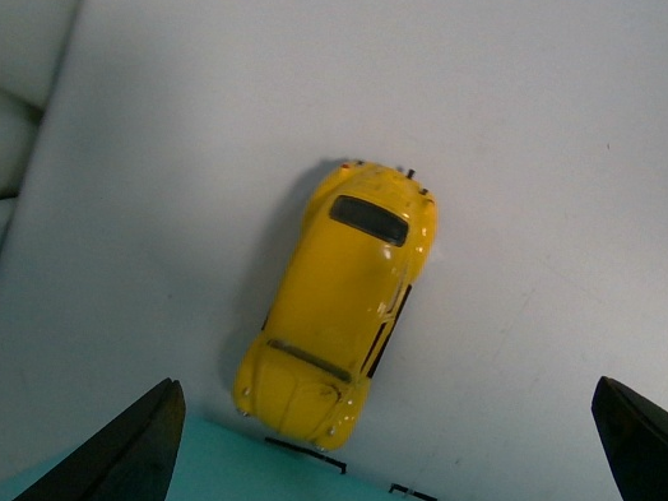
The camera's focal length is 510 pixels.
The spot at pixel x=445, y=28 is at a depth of 0.20 metres.
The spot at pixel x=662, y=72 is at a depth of 0.19 metres.
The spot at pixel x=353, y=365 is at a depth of 0.16 metres.
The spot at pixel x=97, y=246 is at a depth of 0.22 metres.
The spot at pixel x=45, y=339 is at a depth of 0.22 metres.
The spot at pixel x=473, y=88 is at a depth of 0.20 metres.
